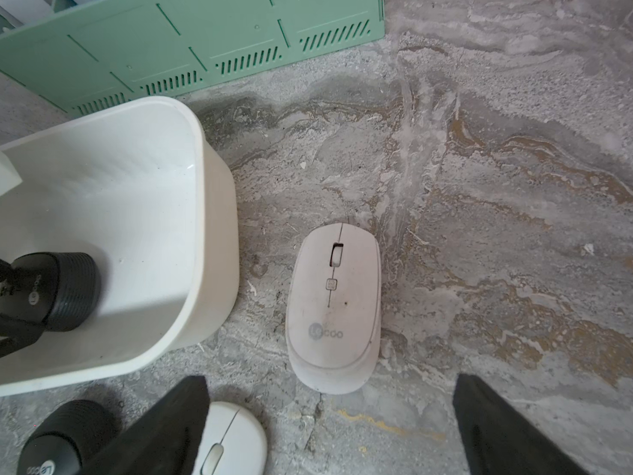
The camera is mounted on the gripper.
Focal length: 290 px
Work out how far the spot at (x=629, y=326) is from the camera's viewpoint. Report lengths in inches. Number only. 6.1
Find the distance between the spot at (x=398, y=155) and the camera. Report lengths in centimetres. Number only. 21.7
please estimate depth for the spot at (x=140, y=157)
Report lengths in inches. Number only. 10.3
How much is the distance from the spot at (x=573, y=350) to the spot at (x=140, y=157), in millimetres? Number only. 344
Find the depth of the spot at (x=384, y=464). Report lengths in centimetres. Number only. 17.5
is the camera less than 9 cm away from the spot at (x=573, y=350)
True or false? False.
